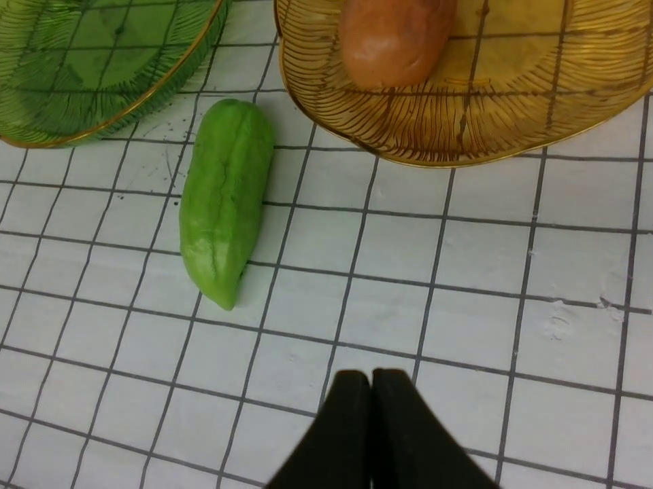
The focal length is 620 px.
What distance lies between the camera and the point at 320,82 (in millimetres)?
395

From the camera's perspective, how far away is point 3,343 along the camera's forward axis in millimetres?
433

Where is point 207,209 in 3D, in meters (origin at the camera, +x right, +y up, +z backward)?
(-0.068, 0.020, -0.355)

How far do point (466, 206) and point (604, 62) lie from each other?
11.0 centimetres

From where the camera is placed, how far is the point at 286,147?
0.405 metres

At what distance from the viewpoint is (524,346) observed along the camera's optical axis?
1.005 feet

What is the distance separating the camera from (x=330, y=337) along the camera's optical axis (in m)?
0.347

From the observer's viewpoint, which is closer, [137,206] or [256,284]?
[256,284]

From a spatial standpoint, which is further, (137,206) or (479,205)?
(137,206)

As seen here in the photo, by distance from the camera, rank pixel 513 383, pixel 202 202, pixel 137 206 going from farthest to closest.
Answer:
pixel 137 206, pixel 202 202, pixel 513 383

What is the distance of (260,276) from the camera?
37.7cm

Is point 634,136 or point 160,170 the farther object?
point 160,170

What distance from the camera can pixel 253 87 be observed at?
433 mm

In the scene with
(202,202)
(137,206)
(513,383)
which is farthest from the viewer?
(137,206)

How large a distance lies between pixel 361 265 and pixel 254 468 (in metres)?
0.127

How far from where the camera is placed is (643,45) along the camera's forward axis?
0.332 metres

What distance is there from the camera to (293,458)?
0.084 metres

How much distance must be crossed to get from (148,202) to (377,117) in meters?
0.169

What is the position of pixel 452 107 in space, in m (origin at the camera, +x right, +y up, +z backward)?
(0.075, 0.082, -0.367)

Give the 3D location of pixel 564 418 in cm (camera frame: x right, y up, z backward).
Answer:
(11.3, -8.3, -28.8)

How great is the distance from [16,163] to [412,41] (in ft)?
1.076

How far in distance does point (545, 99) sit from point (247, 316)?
0.213 meters

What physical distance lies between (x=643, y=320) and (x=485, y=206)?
9.9 centimetres
